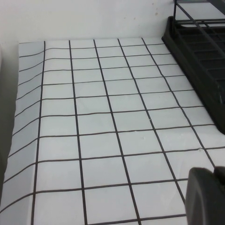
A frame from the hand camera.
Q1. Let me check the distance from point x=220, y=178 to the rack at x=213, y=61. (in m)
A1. 0.412

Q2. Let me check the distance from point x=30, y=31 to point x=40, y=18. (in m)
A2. 0.032

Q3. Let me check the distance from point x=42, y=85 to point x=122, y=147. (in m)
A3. 0.169

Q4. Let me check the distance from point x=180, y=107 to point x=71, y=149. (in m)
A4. 0.163

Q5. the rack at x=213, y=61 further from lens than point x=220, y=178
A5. yes

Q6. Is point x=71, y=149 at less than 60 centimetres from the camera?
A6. yes

